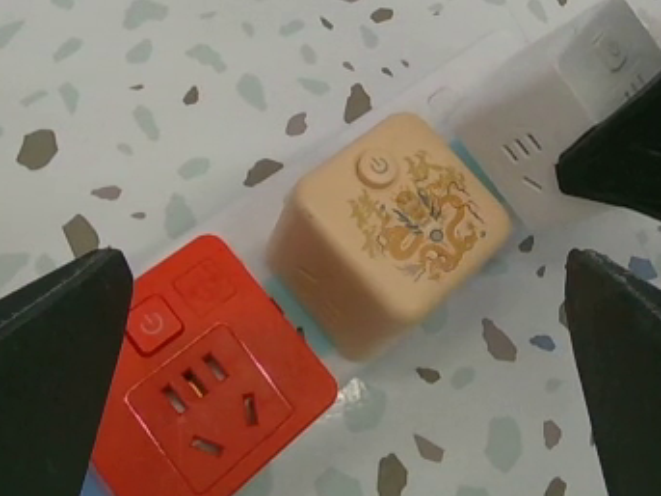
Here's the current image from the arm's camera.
If detections are sorted by top-left-origin y in ascending order, which comes first, the white socket adapter or the beige cube at (x=388, y=222)?
the white socket adapter
If the white socket adapter and the red cube socket were both pushed leftward across the camera's view, which of the red cube socket or the white socket adapter would be in the lead?
the red cube socket
Counting pixel columns from the left edge, does the white socket adapter sit in a higher-numbered column than the red cube socket?
yes
Suppose the wrist-camera picture is spun 180 degrees. Of the white socket adapter or the beige cube at (x=388, y=222), which ends up closer to the image's bottom?
the white socket adapter
